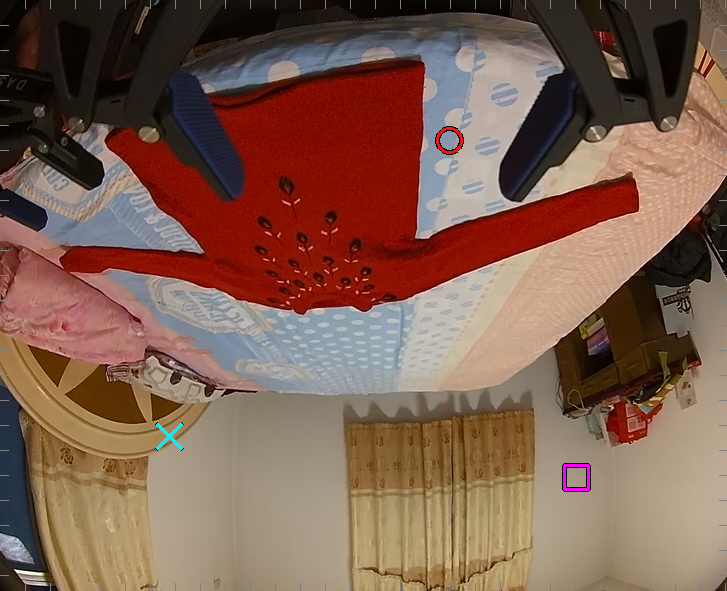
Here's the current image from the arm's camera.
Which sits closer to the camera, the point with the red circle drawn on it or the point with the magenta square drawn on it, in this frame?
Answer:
Weighing the point with the red circle drawn on it against the point with the magenta square drawn on it for camera distance, the nearer is the point with the red circle drawn on it.
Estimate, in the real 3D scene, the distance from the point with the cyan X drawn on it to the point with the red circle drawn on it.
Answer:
The actual distance between the point with the cyan X drawn on it and the point with the red circle drawn on it is close to 1.96 m.
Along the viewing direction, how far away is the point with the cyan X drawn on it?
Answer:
The scene depth at the point with the cyan X drawn on it is 1.40 m.
